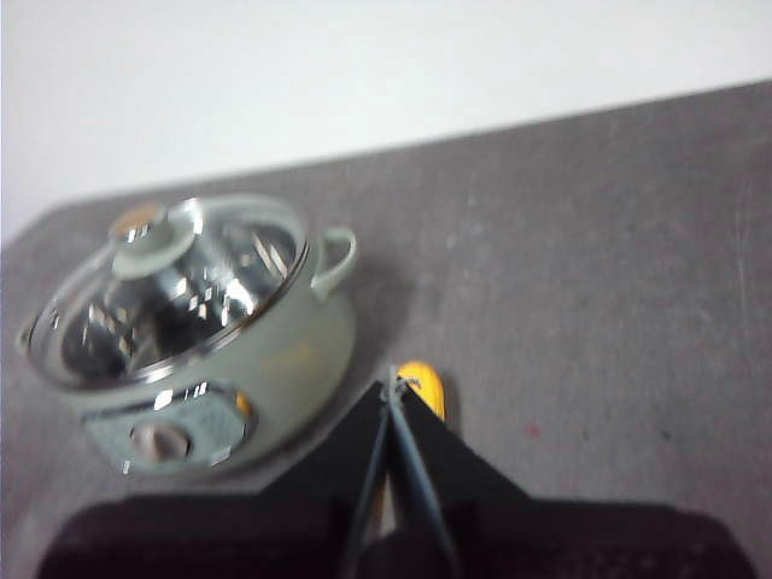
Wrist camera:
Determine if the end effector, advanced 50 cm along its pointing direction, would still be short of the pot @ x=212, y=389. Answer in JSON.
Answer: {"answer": false}
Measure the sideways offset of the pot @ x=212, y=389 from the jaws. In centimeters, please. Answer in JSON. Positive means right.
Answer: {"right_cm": -13}
